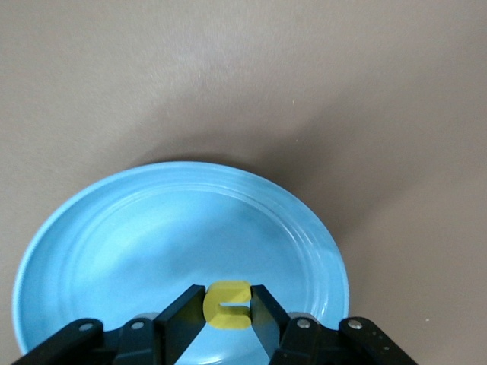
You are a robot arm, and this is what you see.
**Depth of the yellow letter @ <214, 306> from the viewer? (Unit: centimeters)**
13.7

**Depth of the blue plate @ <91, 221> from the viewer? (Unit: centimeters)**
17.1

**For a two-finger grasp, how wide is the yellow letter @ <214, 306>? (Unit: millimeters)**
23

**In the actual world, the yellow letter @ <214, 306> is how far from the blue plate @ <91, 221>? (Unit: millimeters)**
90

